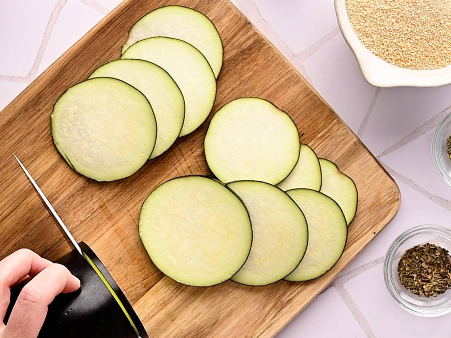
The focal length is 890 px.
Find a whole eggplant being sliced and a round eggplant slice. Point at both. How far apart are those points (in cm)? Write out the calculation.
Whole eggplant being sliced: at (85, 326), depth ≈ 65.0 cm
Round eggplant slice: at (195, 230), depth ≈ 70.8 cm
Gap in the image plane ≈ 10.5 cm
Depth gap = 70.8 - 65.0 = 5.8 cm
Distance = √(gap in the image plane² + depth gap²) = √(10.5² + 5.8²) = 12.0 cm
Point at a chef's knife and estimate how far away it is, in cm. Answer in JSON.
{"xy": [72, 241], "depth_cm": 68.5}
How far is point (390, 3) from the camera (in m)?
0.717
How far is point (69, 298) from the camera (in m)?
0.656
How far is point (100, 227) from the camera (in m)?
0.725
